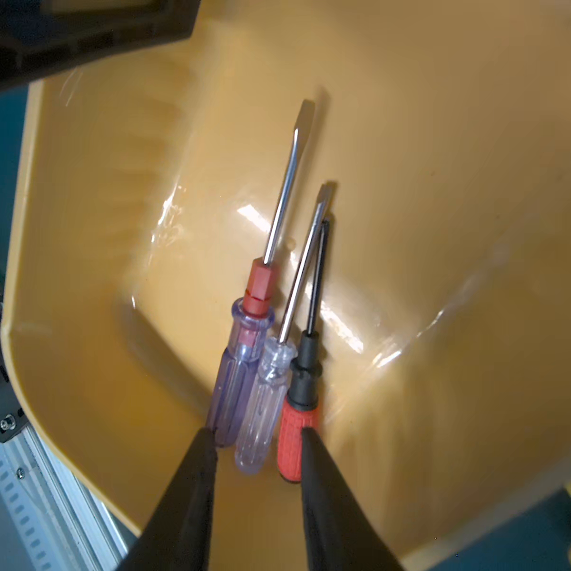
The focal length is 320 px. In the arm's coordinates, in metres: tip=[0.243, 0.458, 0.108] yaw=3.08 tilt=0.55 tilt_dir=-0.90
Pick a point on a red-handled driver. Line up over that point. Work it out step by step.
Red-handled driver: at (299, 411)
Where the gripper would land: (299, 383)
Error right in the image ~ 0.000 m
Error up in the image ~ -0.013 m
Image right, in the arm's axes = (cos(yaw), sin(yaw)) = (cos(3.08), sin(3.08)) = (-0.998, 0.062)
Image up, in the arm's axes = (-sin(yaw), cos(yaw)) = (-0.062, -0.998)
Move = error right * image right + error up * image up = 0.000 * (-0.998, 0.062) + (-0.013) * (-0.062, -0.998) = (0.001, 0.013) m
New position = tip + move = (0.243, 0.458) + (0.001, 0.013) = (0.244, 0.471) m
Length of the move = sqrt(0.001**2 + 0.013**2) = 0.013 m
Lined up already (within 0.02 m)? 0.013 < 0.02, so yes
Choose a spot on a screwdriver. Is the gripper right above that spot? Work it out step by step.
Screwdriver: at (251, 312)
Where the gripper would land: (299, 383)
Error right in the image ~ -0.022 m
Error up in the image ~ 0.032 m
Image right, in the arm's axes = (cos(yaw), sin(yaw)) = (cos(3.08), sin(3.08)) = (-0.998, 0.062)
Image up, in the arm's axes = (-sin(yaw), cos(yaw)) = (-0.062, -0.998)
Move = error right * image right + error up * image up = -0.022 * (-0.998, 0.062) + 0.032 * (-0.062, -0.998) = (0.020, -0.033) m
New position = tip + move = (0.243, 0.458) + (0.020, -0.033) = (0.263, 0.425) m
Length of the move = sqrt(0.020**2 + (-0.033)**2) = 0.039 m
Lined up (within 0.02 m)? 0.039 >= 0.02, so no
